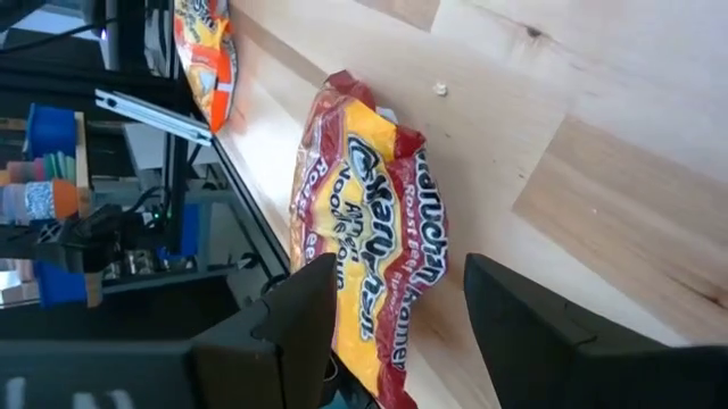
**Question:** Give the along-axis distance from the fingertip plane to the packet @ (x=367, y=209). In centimeters, please. Answer in JSON.
**Answer:** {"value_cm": 4}

**Question:** How much should the hand move in the plane normal to the approach direction to point right at the packet @ (x=367, y=209)? In centimeters, please. Answer in JSON. Use signs: + is left and down.
**Answer:** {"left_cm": 1, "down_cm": 0}

